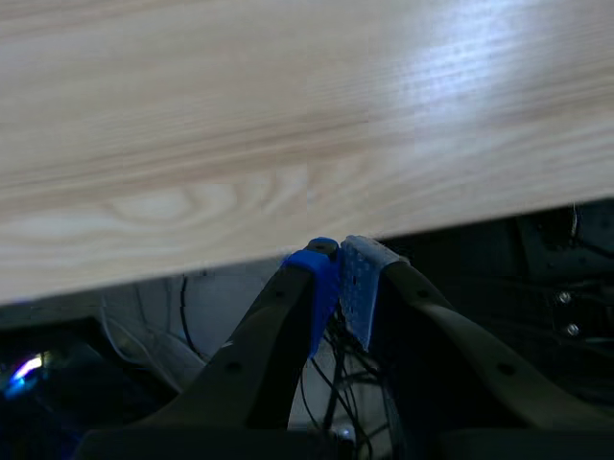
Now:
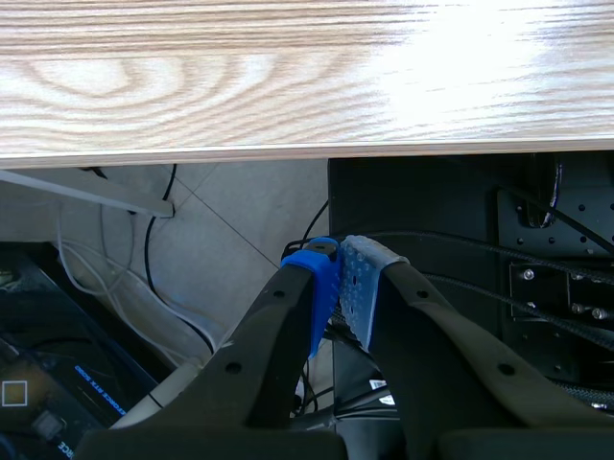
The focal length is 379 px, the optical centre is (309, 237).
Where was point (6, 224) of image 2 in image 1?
[51, 305]
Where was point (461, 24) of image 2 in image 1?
[464, 115]
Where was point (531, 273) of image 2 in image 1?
[567, 295]
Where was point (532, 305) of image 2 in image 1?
[575, 327]
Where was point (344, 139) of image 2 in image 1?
[380, 229]
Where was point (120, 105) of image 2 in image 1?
[185, 227]
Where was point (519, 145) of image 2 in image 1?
[534, 209]
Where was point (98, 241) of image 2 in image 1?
[137, 310]
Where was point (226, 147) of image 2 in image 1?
[279, 250]
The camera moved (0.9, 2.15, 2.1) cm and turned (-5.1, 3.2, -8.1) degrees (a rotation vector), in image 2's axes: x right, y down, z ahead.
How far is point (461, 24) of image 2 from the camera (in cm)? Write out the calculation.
Same point in image 1: (464, 115)
Lens distortion: small
Without the rotation = (464, 115) rotated by (5.1, -3.2, 8.1) degrees = (462, 102)
Disparity in y = 102 - 24 = 78 px
Pixels from centre = 102 - 237 = -135 px
Depth = (focal length * move down - pixels from centre * move ahead) / disparity = (379 * 2.15 - (-135) * 2.1) / 78 = (814.85 - (-283.5)) / 78 = 1098.35 / 78 = 14.1 cm
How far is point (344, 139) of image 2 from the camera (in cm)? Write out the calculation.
Same point in image 1: (380, 229)
Lens distortion: small
Without the rotation = (380, 229) rotated by (5.1, -3.2, 8.1) degrees = (361, 204)
Disparity in y = 204 - 139 = 65 px
Pixels from centre = 204 - 237 = -33 px
Depth = (focal length * move down - pixels from centre * move ahead) / disparity = (379 * 2.15 - (-33) * 2.1) / 65 = (814.85 - (-69.3)) / 65 = 884.15 / 65 = 13.6 cm
